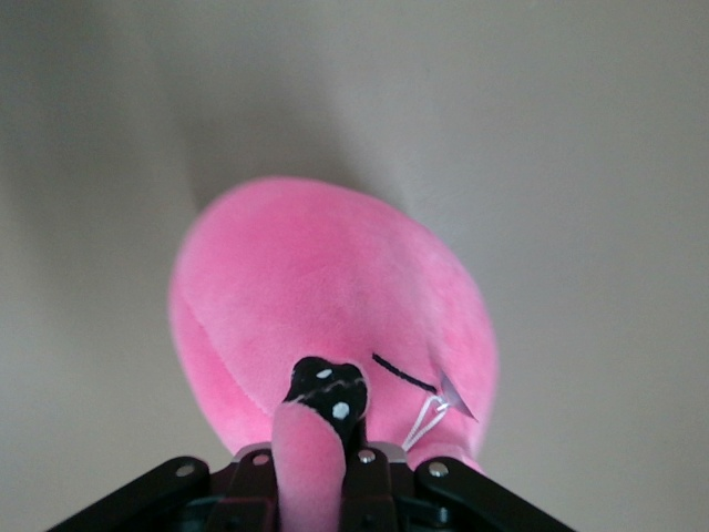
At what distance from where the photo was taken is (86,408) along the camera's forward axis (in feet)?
1.328

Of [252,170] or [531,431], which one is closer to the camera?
[252,170]

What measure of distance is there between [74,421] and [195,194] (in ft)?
0.823

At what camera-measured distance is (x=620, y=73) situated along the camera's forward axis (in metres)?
0.355

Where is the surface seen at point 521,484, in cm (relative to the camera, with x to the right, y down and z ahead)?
(16.2, 21.5, 42.1)

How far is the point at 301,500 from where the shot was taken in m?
0.100

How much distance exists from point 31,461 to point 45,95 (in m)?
0.342

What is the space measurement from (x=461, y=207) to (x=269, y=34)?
215mm

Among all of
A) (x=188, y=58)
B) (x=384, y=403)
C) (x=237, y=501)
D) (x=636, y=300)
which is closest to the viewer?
(x=237, y=501)

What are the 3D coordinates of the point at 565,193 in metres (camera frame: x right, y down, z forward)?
(0.182, -0.065, 0.372)

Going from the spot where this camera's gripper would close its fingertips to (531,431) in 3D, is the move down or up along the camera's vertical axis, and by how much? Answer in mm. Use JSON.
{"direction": "down", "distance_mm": 98}

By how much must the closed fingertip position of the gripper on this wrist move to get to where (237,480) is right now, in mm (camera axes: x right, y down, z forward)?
(-19, -7, -58)

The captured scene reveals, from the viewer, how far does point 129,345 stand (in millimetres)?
394

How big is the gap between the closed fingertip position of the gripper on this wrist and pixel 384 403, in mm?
108

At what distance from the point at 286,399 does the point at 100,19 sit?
37.4 cm

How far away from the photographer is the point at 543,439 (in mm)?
412

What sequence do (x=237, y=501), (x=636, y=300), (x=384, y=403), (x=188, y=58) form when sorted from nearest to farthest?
(x=237, y=501) → (x=384, y=403) → (x=188, y=58) → (x=636, y=300)

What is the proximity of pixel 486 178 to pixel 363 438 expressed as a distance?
0.959 ft

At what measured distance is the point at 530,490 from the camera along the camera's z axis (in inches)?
16.61

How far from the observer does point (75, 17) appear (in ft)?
1.135

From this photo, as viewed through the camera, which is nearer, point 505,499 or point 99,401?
point 505,499

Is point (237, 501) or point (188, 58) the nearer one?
point (237, 501)

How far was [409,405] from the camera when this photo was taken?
0.890ft

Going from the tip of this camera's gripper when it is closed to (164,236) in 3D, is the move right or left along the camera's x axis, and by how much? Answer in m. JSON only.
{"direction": "left", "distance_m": 0.159}

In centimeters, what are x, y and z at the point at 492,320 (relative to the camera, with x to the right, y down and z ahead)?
(12.4, 4.9, 39.1)

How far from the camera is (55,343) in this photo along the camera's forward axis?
39.4cm

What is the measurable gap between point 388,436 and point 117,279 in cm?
28.3
